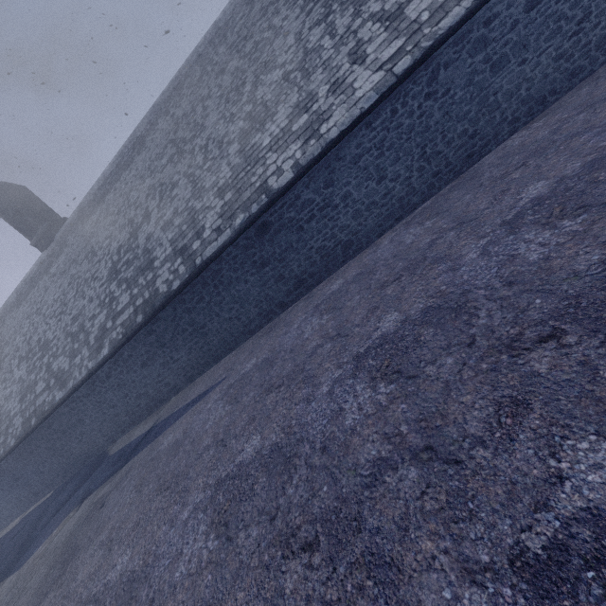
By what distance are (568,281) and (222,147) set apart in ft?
32.4

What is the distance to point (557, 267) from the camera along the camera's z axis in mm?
3656

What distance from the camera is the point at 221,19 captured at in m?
11.8

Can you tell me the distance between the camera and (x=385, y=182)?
8164 millimetres

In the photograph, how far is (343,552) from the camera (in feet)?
9.69

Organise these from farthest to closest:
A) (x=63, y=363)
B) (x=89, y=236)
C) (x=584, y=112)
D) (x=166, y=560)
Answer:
(x=89, y=236)
(x=63, y=363)
(x=584, y=112)
(x=166, y=560)

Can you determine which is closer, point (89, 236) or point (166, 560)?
point (166, 560)

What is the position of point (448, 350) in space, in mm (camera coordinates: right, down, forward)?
(1867, 614, 3893)

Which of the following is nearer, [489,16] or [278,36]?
[489,16]

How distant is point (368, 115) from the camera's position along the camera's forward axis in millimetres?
7547

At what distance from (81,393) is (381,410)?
13.1 meters

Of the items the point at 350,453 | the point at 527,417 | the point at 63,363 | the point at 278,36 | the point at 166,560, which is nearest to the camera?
the point at 527,417

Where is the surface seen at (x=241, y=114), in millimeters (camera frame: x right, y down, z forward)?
(-1964, -6074, 9742)

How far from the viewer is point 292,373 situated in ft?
21.1

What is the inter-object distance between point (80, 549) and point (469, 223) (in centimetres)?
1160

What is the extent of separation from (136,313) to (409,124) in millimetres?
10209

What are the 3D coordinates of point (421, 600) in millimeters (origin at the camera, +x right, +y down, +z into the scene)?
(895, 2244, 2283)

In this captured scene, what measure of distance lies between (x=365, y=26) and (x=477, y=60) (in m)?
2.99

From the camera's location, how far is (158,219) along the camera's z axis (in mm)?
11109

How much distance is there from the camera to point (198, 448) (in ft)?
22.9

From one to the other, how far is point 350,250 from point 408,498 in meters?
7.05

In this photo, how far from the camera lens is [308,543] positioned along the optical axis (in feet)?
10.8

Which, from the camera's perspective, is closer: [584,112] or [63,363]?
[584,112]
